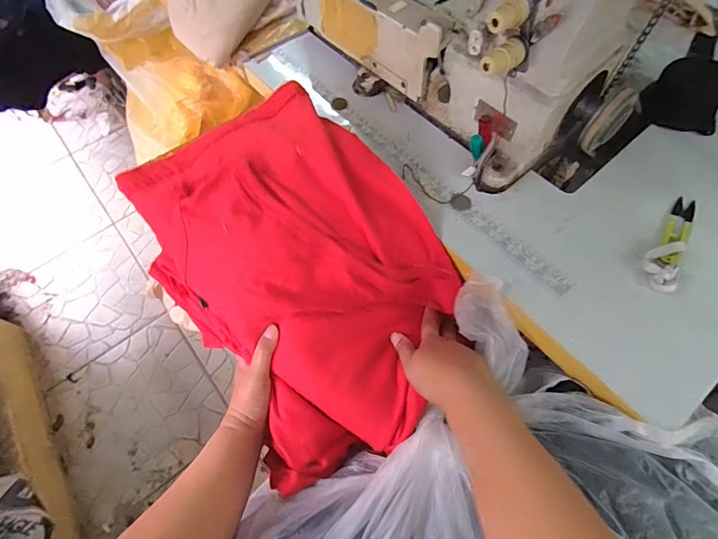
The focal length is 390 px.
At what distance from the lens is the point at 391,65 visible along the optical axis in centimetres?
50.4

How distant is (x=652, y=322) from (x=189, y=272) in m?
0.47

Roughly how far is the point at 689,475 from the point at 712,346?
122mm

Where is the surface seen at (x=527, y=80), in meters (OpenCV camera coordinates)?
(0.173, -0.193, 0.400)

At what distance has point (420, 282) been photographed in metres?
0.46

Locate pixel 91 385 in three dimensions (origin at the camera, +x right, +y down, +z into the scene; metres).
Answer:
(-0.764, 0.330, 1.113)

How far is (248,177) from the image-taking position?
1.254ft

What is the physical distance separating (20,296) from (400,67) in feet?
4.56

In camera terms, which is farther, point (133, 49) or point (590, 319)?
point (133, 49)

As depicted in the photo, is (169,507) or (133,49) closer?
(169,507)

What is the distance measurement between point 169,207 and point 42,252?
126.7 centimetres

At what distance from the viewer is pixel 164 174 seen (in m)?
0.40

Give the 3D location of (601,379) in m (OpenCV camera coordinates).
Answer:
(0.230, 0.104, 0.369)

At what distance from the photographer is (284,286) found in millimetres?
405

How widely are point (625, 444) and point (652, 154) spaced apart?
355mm

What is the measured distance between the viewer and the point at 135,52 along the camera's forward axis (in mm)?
880

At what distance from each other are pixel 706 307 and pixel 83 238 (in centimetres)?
160.1

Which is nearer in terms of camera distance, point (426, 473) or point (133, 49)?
point (426, 473)

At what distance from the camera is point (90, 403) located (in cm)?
108.6

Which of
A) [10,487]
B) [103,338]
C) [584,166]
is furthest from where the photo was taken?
[103,338]

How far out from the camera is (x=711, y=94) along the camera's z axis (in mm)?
474

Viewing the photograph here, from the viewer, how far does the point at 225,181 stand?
1.238 feet

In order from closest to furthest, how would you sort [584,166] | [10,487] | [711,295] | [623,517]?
[623,517]
[711,295]
[584,166]
[10,487]
